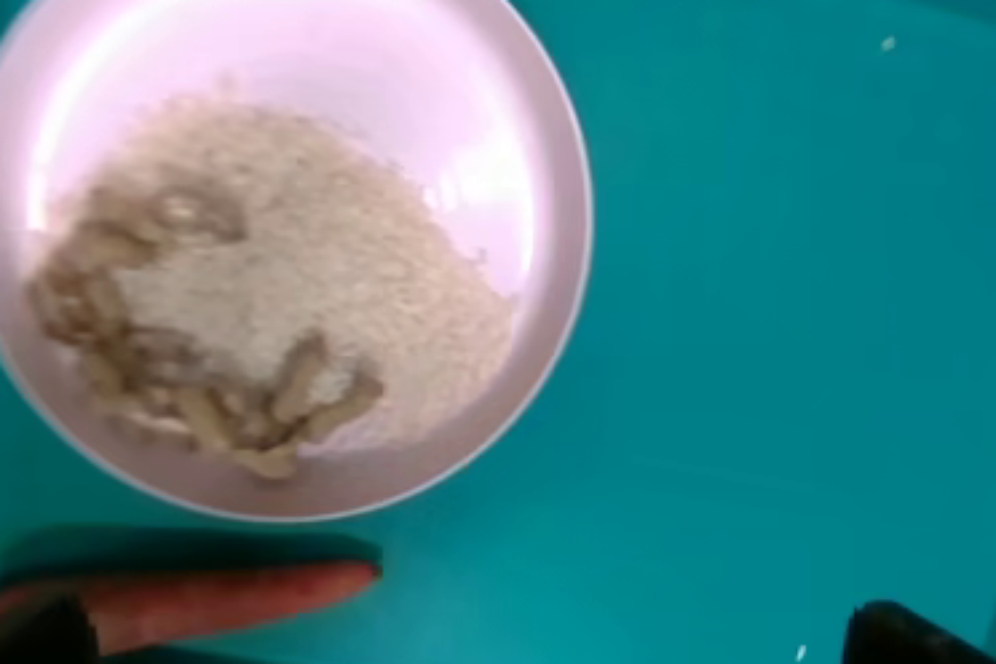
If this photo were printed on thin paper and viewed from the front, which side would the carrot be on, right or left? left
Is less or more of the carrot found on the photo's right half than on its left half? less
